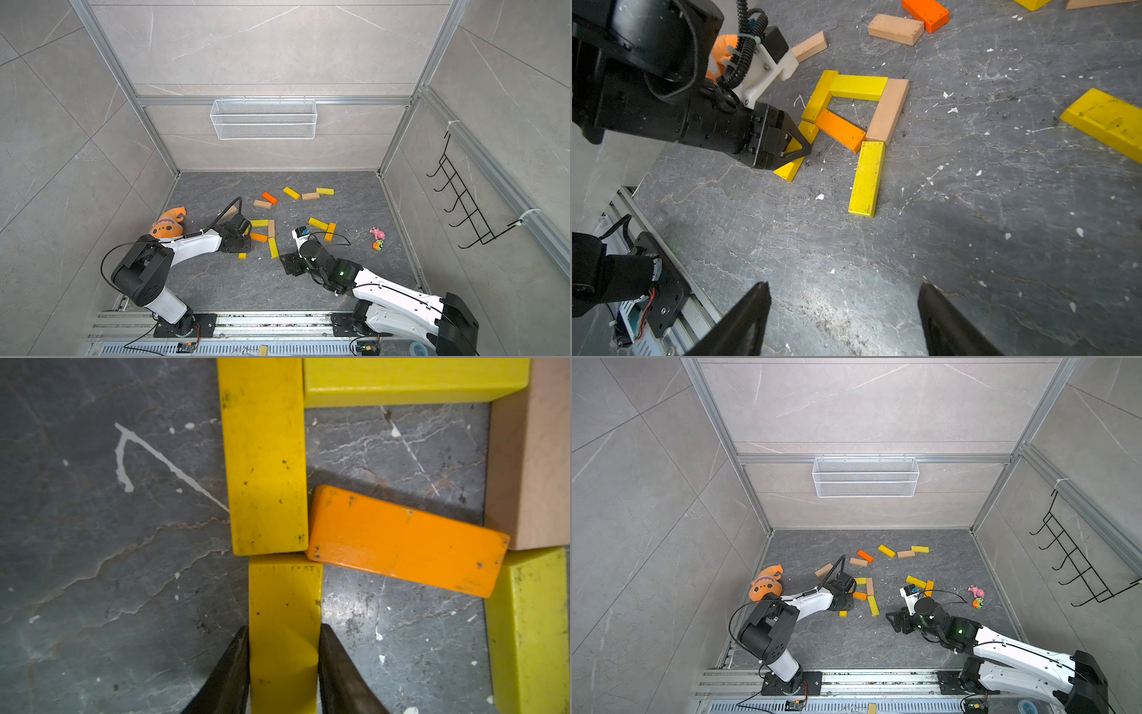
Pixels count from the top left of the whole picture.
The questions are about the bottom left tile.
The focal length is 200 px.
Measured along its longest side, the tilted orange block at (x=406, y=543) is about 87 millimetres.
